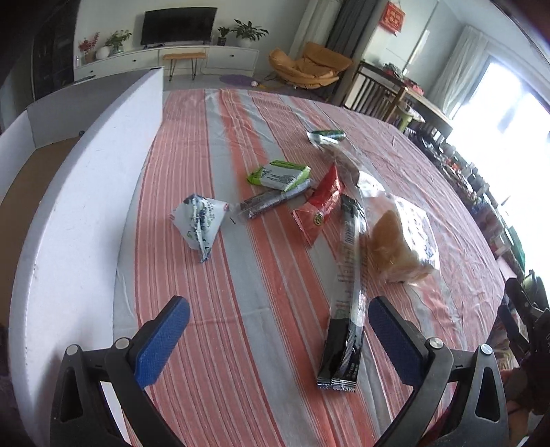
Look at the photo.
What's the camera's distance to the green-white bar at pixel (280, 175)? [m]
0.232 meters.
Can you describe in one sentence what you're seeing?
Several small wrapped packets are scattered over a striped cloth in a bright room, with an open white box on the left and my two dark gripper fingers in front.
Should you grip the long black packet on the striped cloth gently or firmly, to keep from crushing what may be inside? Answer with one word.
Gently
Can you tell how far the red packet at pixel (321, 206) is from the camera? [m]
0.214 meters.
